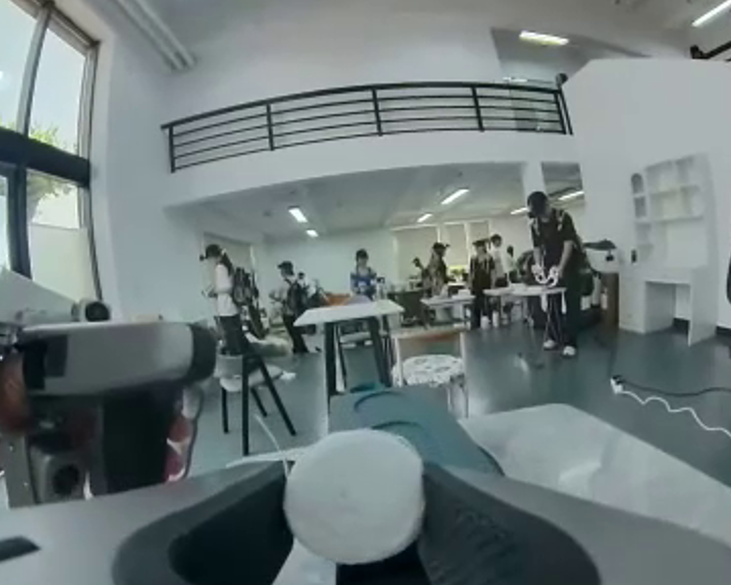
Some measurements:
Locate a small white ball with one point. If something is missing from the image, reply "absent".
<355, 496>
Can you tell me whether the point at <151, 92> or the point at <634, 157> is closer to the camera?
The point at <634, 157>
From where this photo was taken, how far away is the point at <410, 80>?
3.97 m
